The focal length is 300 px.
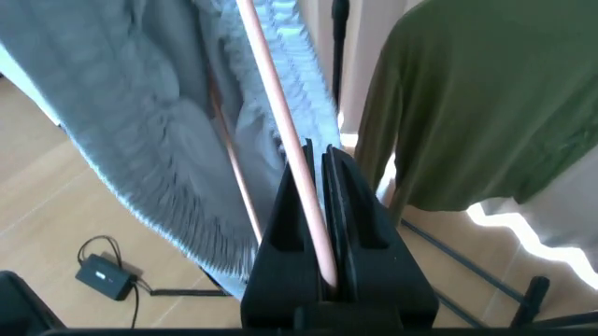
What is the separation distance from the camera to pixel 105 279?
1.106m

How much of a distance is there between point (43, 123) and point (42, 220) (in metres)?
0.563

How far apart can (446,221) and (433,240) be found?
0.306 ft

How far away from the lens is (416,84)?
0.415 meters

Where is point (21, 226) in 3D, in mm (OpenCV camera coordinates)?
(-1202, 255, 1315)

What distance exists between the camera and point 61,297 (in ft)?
3.741

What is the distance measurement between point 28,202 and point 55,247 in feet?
1.004

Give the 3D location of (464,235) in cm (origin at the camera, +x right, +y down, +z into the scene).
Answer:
(61.6, 24.7, 110.3)

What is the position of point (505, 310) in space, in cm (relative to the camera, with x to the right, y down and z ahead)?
(68.7, 46.7, 98.5)

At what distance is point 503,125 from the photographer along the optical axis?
0.491m

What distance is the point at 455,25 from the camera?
0.336 m

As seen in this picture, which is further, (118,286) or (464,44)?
(118,286)

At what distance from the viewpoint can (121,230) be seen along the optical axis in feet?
4.122

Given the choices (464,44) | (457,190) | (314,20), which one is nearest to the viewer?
(464,44)

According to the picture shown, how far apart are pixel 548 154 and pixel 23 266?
1.761 meters

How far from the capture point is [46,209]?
133.7cm

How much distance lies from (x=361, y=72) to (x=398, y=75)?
0.666 metres

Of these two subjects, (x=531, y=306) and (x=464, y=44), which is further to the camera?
(x=531, y=306)

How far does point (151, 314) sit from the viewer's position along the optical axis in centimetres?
108.0

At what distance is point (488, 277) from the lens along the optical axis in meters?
1.034

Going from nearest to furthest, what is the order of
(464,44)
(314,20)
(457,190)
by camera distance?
(464,44) → (457,190) → (314,20)

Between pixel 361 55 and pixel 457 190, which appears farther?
pixel 361 55

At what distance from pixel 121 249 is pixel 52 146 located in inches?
28.29
